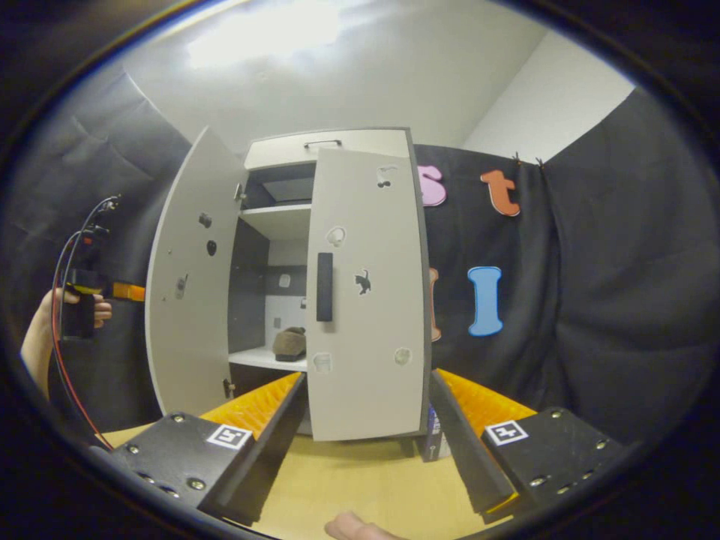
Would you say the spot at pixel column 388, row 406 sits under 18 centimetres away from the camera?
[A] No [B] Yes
A
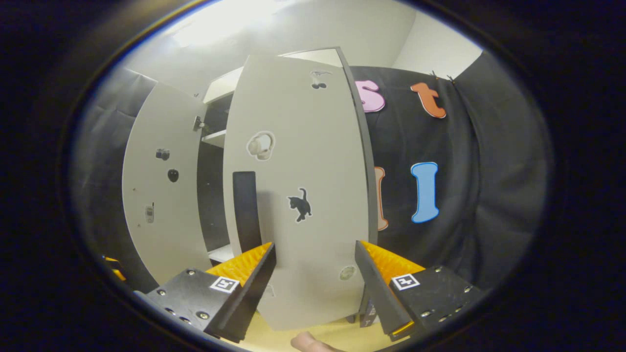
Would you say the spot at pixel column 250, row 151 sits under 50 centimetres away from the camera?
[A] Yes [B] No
A
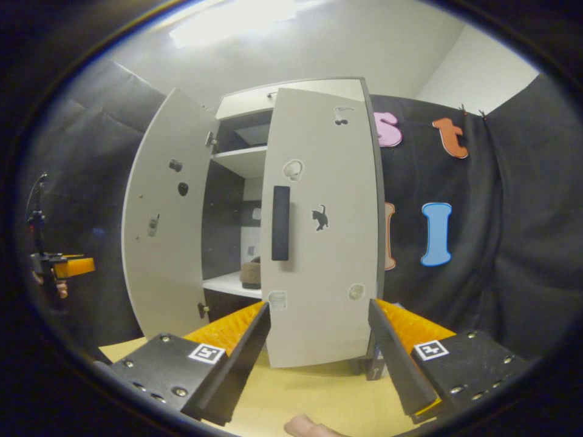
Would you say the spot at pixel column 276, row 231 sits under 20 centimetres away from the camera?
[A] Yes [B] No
B
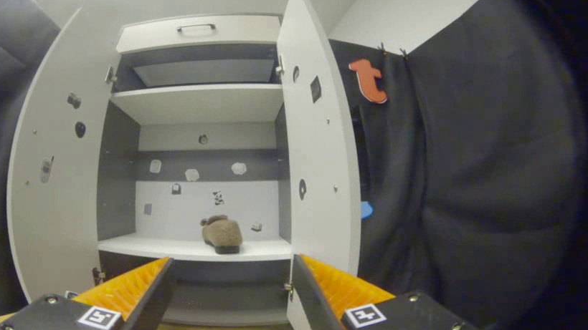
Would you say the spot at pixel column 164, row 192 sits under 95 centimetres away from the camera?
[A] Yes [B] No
A
